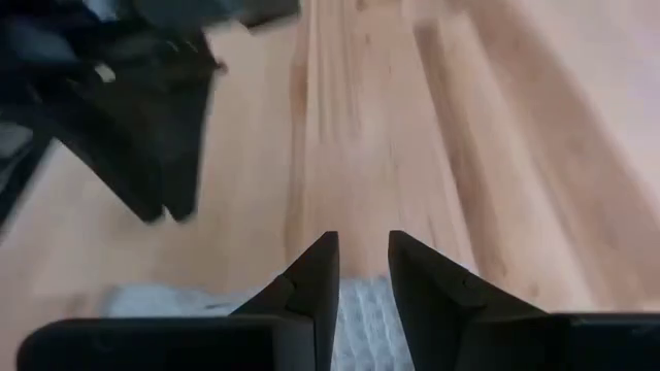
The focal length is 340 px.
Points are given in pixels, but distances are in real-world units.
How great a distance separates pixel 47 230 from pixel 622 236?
13.26 inches

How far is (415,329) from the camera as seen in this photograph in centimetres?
8.1

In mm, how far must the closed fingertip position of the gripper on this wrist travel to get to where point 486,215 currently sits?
91

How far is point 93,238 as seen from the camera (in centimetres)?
21.6

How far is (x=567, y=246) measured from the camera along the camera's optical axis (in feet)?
0.519

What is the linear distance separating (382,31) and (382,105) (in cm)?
8.4

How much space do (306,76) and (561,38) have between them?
0.579 ft

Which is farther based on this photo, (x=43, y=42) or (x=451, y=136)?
(x=451, y=136)

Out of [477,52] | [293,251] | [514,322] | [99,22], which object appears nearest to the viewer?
[514,322]

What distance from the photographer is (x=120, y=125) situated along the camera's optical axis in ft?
0.437

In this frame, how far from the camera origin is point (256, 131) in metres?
0.235

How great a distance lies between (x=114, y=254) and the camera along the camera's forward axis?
0.677ft

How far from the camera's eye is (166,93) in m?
0.138

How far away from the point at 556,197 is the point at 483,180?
3.4 cm

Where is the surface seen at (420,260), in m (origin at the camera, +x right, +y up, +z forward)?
(0.020, -0.018, 0.081)

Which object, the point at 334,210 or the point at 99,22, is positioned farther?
the point at 334,210

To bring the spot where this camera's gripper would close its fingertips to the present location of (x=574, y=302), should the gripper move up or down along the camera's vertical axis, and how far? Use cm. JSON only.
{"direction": "down", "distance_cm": 3.3}

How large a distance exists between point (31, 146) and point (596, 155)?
417mm

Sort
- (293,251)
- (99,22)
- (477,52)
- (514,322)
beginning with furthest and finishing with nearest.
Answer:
(477,52) → (293,251) → (99,22) → (514,322)

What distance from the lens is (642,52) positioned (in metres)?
0.200

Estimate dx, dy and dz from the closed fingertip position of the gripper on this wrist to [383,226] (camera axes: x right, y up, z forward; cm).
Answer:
(1.4, -0.2, 7.0)

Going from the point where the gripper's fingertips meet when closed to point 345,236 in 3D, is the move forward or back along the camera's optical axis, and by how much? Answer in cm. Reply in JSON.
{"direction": "forward", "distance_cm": 7.2}

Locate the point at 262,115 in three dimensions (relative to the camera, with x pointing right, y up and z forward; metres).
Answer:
(-0.054, 0.052, 0.242)

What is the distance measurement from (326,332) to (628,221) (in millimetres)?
158

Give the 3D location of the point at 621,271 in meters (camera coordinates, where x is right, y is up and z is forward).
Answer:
(0.126, -0.037, 0.147)

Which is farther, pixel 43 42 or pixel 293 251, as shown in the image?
pixel 293 251

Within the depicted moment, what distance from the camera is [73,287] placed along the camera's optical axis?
199mm
